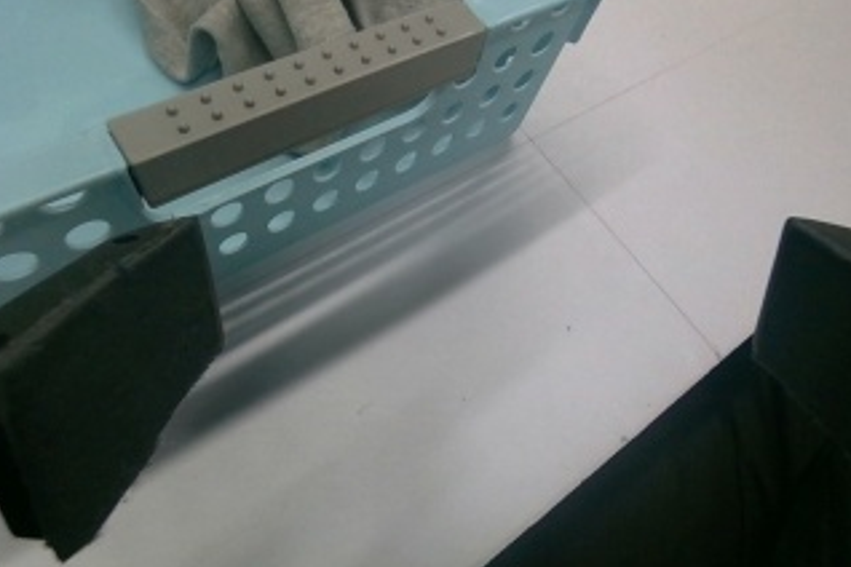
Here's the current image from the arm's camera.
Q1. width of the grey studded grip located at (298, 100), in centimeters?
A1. I'd say 1.6 centimeters.

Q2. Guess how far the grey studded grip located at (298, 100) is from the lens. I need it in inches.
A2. It's 4.3 inches away.

